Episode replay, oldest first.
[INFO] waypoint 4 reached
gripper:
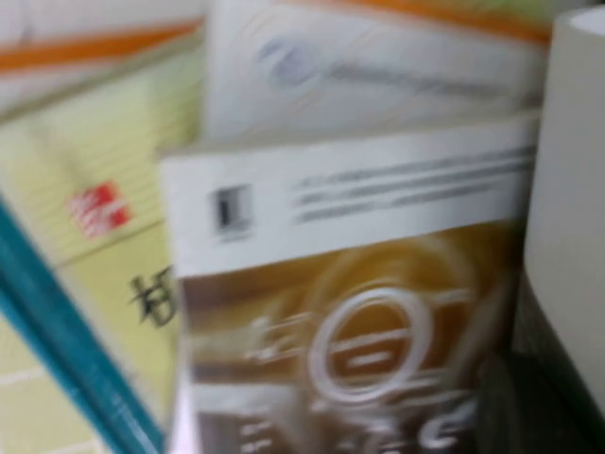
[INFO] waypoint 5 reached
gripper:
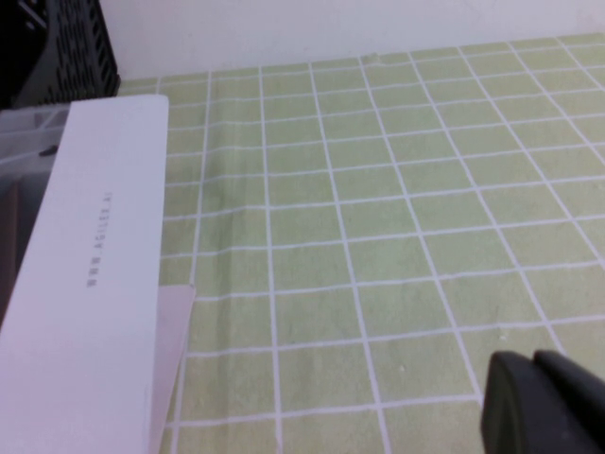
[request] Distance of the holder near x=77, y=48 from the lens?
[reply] Close to 387 millimeters.
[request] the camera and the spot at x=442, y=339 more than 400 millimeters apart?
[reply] No
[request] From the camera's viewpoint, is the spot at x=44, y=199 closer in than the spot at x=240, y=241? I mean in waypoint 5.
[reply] Yes
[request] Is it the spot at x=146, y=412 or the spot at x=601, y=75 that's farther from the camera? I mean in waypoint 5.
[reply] The farther one is the spot at x=601, y=75.
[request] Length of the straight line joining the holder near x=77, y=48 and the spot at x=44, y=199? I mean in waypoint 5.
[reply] Straight line: 218 millimeters.
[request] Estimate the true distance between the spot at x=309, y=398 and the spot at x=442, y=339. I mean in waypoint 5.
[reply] Around 69 millimeters, point to point.
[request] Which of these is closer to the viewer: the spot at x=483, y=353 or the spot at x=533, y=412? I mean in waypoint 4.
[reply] It looks like the spot at x=533, y=412 is nearer.
